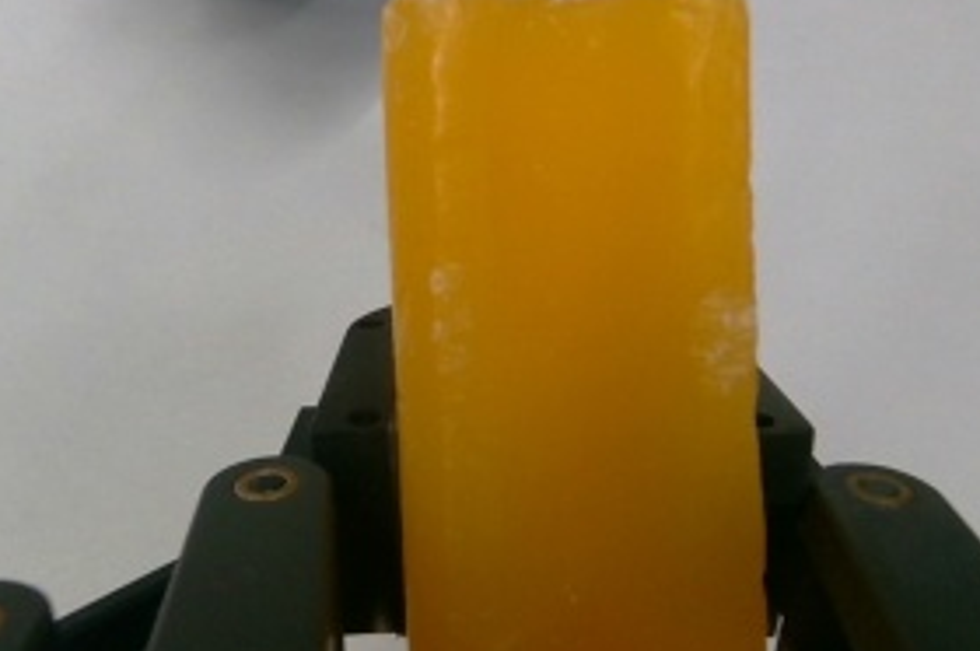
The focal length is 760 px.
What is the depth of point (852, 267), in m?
0.213
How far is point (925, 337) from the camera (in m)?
0.212
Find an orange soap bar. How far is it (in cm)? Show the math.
Position in the image: (575, 313)
Edge pixels: (402, 398), (755, 388)
Apparent span = √((755 - 402)² + (398 - 388)²) = 353 px
True span ≈ 3.4 cm
Depth = focal length · true span / apparent span = 760 · 3.4 / 353 = 7.3 cm
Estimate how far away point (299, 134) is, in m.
0.209
